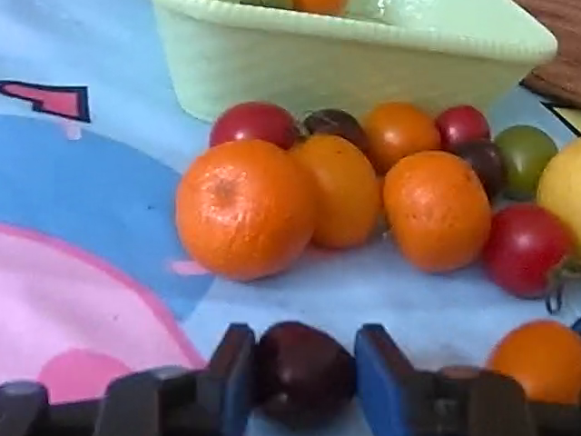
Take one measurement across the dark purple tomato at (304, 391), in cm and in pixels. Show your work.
True size ≈ 2.5 cm
Endpoints: (303, 432), (306, 324)
Apparent size = √((306 − 303)² + (432 − 324)²) = 108 px
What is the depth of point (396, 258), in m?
0.208
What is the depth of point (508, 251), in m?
0.199
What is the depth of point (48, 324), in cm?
15.6
